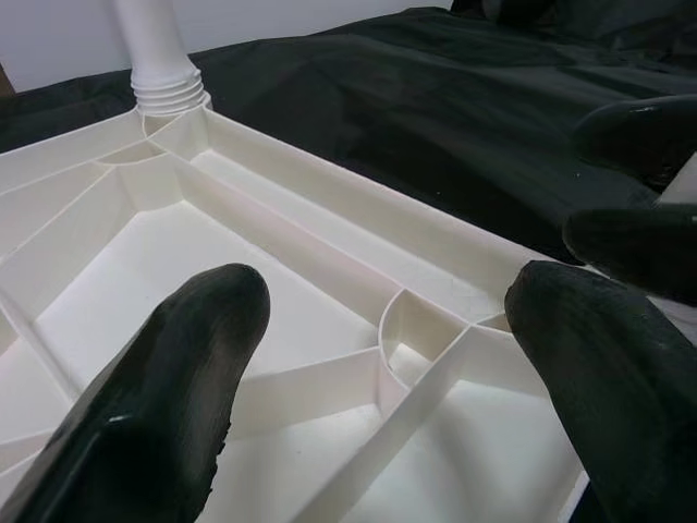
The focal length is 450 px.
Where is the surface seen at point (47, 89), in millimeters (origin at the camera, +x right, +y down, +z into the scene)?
(-263, -146, 379)

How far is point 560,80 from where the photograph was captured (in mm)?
394

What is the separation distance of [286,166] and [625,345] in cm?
21.4

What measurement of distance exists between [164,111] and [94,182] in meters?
0.069

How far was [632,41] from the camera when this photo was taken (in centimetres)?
49.4

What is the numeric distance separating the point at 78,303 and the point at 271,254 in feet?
0.278

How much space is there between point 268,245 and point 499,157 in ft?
0.547

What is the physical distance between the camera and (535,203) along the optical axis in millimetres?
243

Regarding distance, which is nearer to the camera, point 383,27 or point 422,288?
point 422,288

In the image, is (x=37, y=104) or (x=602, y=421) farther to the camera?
(x=37, y=104)

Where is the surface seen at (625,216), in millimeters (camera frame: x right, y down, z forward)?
(75, -12, 122)

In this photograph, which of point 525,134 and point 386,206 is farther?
point 525,134

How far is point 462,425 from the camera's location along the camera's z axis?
0.472ft

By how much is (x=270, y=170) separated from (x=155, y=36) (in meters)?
0.110

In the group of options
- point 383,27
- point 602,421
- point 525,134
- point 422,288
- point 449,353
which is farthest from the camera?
point 383,27

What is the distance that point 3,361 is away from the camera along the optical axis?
160 millimetres

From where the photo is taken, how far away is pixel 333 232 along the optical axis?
0.743ft

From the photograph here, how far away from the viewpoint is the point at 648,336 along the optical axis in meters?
0.065

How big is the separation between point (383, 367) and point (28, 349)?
0.428ft

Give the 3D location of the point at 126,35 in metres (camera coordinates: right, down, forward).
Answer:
(-0.136, -0.134, 0.265)

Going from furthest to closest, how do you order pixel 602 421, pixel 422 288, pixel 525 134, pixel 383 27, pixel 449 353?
pixel 383 27 → pixel 525 134 → pixel 422 288 → pixel 449 353 → pixel 602 421

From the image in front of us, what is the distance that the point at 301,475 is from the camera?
0.134m

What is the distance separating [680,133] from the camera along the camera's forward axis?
14.3 cm
